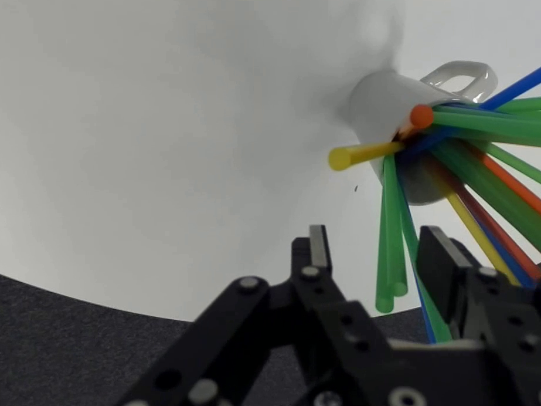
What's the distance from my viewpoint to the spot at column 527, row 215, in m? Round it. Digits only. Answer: 0.26
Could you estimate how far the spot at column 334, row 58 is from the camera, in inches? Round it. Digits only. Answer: 13
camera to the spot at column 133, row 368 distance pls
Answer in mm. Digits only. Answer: 1744
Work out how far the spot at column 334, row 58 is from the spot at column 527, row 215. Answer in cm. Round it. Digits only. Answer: 19
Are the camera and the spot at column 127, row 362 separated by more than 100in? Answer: nope
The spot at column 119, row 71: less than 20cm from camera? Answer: nope
